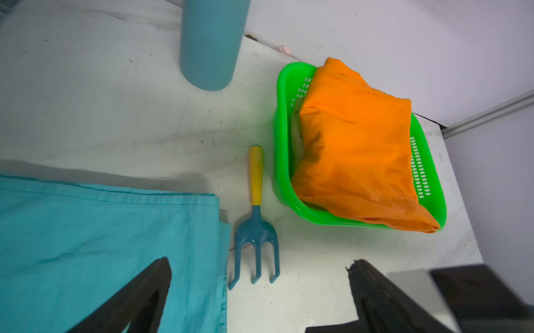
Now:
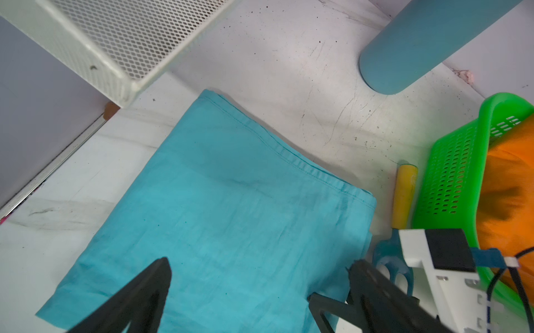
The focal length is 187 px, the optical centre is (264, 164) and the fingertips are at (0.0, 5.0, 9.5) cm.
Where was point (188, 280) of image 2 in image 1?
out of view
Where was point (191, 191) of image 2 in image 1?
out of view
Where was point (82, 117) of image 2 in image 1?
out of view
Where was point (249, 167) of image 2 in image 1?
[67, 233]
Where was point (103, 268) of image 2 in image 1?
out of view
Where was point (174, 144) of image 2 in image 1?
out of view
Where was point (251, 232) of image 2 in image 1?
[89, 302]
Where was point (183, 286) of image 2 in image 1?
out of view
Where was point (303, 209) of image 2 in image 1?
[148, 243]
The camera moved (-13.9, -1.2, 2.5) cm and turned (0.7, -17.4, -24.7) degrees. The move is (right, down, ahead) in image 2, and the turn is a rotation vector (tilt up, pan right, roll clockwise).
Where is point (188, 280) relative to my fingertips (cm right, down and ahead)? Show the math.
In image 1: out of view, so can't triangulate
Estimated depth ≈ 19.1 cm
Right of the camera ≈ -7.7 cm
Down from the camera ≈ 11.2 cm
Offset = (right, down, depth) − fingertips = (-7.7, 11.2, 19.1) − (0.0, 5.0, 9.5) = (-7.7, 6.2, 9.6) cm
Is that point where the fingertips would close? no
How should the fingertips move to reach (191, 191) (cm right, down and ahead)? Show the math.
In image 1: out of view, so can't triangulate
Estimated depth ≈ 21.3 cm
Right of the camera ≈ -8.3 cm
Down from the camera ≈ 2.9 cm
Offset = (right, down, depth) − fingertips = (-8.3, 2.9, 21.3) − (0.0, 5.0, 9.5) = (-8.3, -2.1, 11.8) cm
Is that point where the fingertips would close? no
